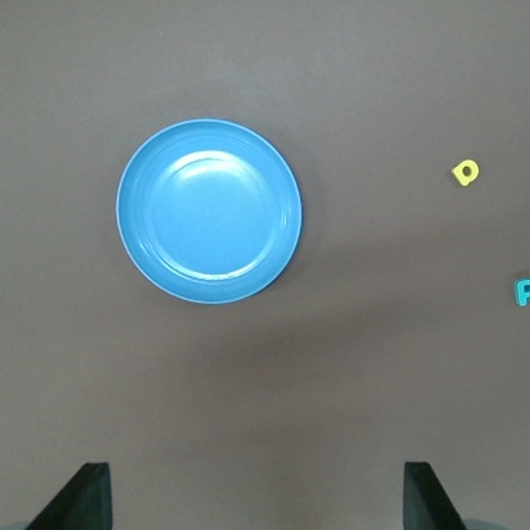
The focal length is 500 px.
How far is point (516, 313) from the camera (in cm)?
59.1
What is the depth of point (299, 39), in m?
0.51
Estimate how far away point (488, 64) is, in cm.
52.4
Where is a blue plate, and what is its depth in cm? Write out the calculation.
Location: (207, 208)
Edges: (209, 119), (209, 303)
Apparent size = 303 - 119 = 184 px
Physical size: about 19.7 cm
Distance = focal length * physical size / apparent size = 500 * 19.7 / 184 = 53.5 cm
